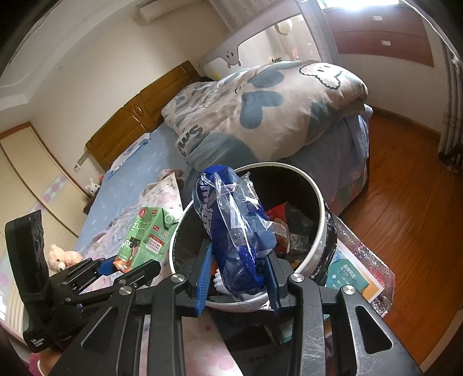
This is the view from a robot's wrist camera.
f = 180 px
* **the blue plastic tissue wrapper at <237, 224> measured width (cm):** 4.0
